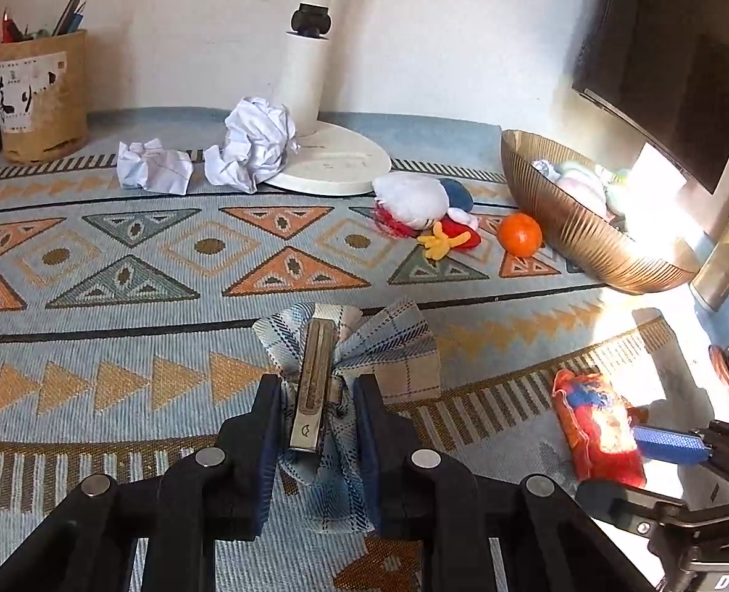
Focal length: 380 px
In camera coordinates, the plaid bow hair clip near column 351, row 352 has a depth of 12.7 centimetres.
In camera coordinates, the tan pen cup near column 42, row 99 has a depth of 20.0 centimetres.
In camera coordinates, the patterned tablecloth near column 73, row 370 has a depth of 13.0 centimetres.
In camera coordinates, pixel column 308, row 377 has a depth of 11.7 centimetres.
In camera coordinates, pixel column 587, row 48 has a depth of 36.5 centimetres.
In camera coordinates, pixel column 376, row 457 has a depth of 8.2 centimetres.
